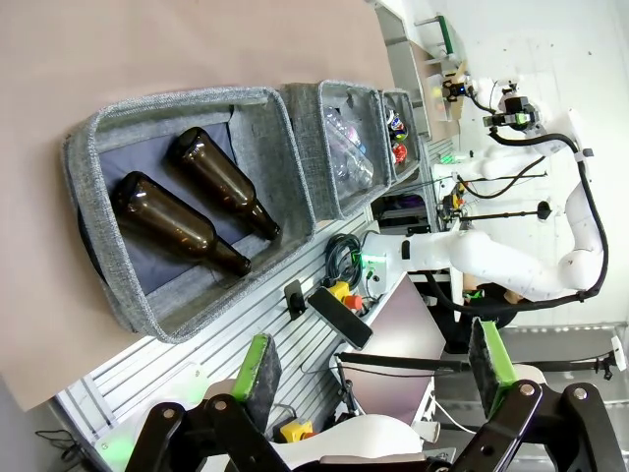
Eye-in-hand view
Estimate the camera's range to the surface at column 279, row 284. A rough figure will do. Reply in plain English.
The z-distance from the camera to the surface at column 279, row 284 is 782 mm.

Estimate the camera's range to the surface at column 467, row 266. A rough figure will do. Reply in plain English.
The z-distance from the camera to the surface at column 467, row 266 is 904 mm.

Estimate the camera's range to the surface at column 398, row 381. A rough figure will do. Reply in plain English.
The z-distance from the camera to the surface at column 398, row 381 is 1049 mm.

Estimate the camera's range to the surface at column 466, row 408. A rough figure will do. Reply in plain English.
The z-distance from the camera to the surface at column 466, row 408 is 2751 mm.

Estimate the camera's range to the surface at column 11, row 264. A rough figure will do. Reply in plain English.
The z-distance from the camera to the surface at column 11, row 264 is 238 mm.

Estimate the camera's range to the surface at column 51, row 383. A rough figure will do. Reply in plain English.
The z-distance from the camera to the surface at column 51, row 383 is 258 mm.

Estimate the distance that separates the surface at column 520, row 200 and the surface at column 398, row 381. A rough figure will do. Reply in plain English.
As the crow flies, the surface at column 520, row 200 to the surface at column 398, row 381 is 2872 mm.

